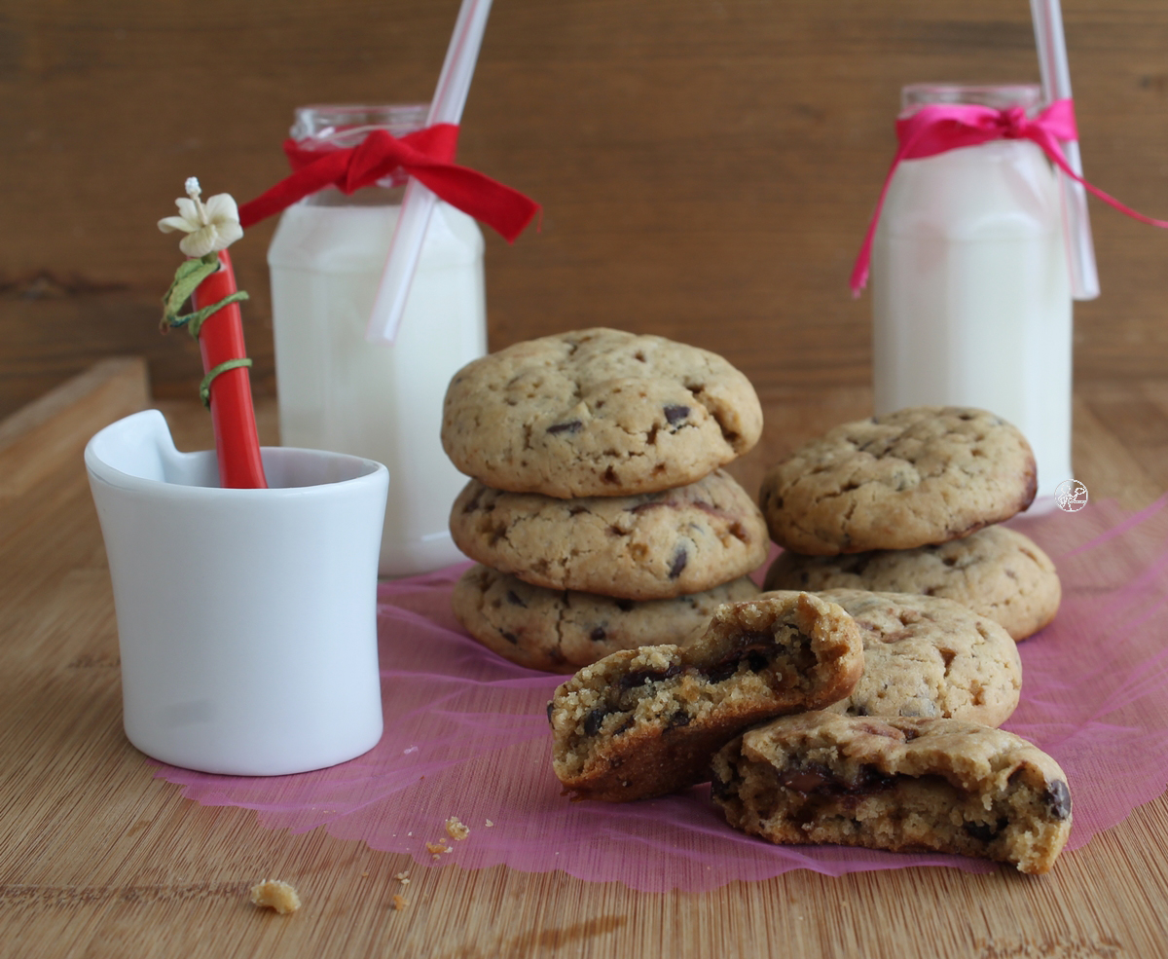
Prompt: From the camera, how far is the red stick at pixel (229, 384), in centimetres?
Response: The camera is 43cm from the red stick at pixel (229, 384).

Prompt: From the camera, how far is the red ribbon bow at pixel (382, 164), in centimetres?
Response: The camera is 51cm from the red ribbon bow at pixel (382, 164).

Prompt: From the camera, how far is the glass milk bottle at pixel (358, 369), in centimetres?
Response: The camera is 53cm from the glass milk bottle at pixel (358, 369).

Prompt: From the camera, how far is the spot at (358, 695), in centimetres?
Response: The camera is 41cm from the spot at (358, 695).

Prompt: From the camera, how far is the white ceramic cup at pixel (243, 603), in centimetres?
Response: The camera is 40cm from the white ceramic cup at pixel (243, 603).

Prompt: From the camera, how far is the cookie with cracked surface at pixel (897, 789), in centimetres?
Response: The camera is 37cm from the cookie with cracked surface at pixel (897, 789).

